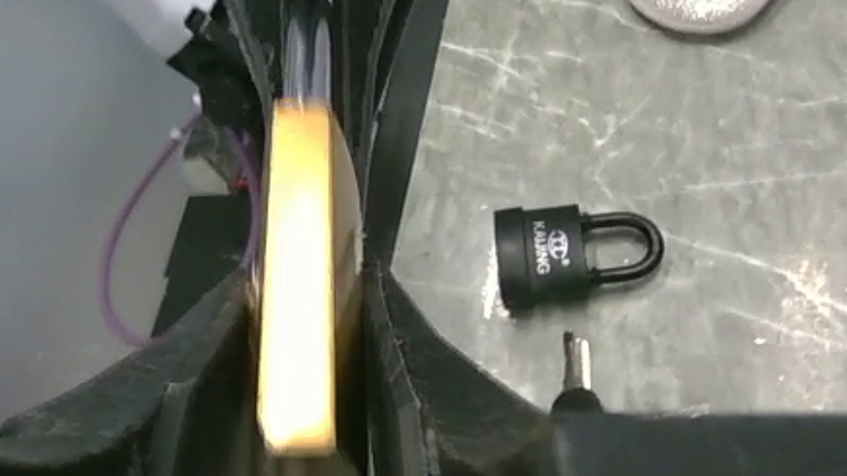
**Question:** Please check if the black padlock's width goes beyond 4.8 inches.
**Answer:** no

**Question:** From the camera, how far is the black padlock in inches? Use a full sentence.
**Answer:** The range from the camera to the black padlock is 16 inches.

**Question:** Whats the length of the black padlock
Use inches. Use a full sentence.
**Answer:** The maximum extent of the black padlock is roughly 3 inches.

